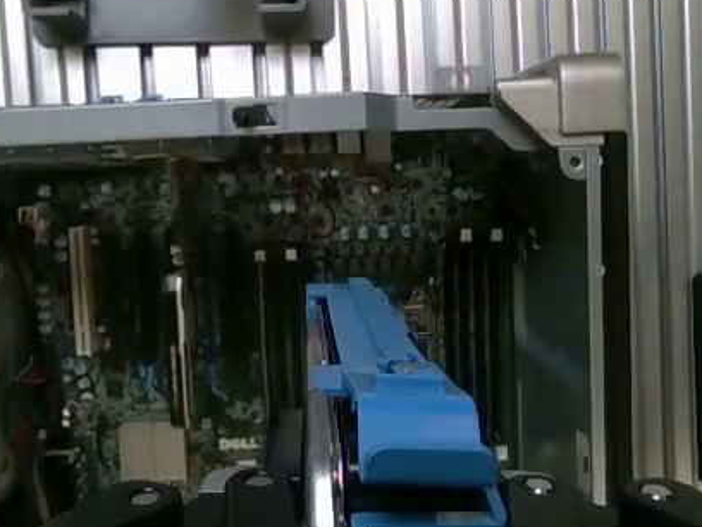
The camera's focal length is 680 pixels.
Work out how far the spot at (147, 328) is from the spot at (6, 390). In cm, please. Estimated: 9.4 centimeters.
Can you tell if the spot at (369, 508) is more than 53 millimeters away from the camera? Yep.
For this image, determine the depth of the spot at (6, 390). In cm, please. It's 41.1 centimeters away.
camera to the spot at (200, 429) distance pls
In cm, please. Approximately 46.6 centimeters.
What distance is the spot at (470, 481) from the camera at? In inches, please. It's about 4.0 inches away.
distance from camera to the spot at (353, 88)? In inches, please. It's 18.3 inches away.
